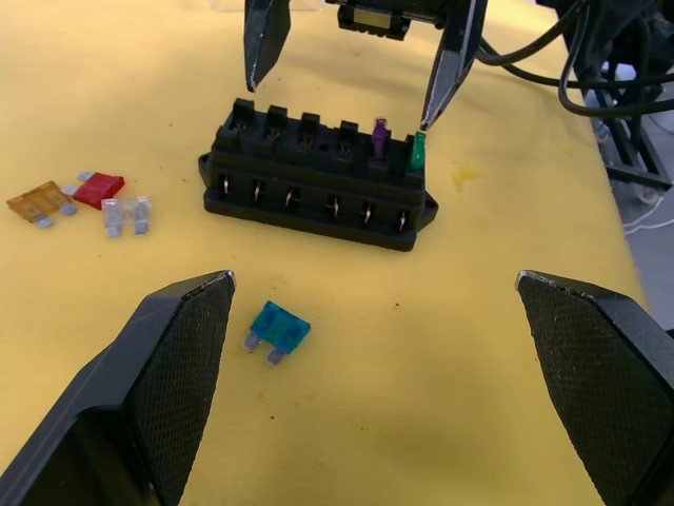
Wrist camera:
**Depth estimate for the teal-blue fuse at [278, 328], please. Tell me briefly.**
Approximately 0.141 m.

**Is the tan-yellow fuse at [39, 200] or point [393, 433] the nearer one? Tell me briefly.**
It looks like point [393, 433] is nearer.

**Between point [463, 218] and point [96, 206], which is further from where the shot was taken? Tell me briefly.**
I think point [463, 218].

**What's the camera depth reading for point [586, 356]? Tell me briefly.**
Around 0.076 m.

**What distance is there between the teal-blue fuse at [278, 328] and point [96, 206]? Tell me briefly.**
0.096 m

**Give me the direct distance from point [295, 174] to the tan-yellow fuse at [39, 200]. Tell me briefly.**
Close to 0.104 m.

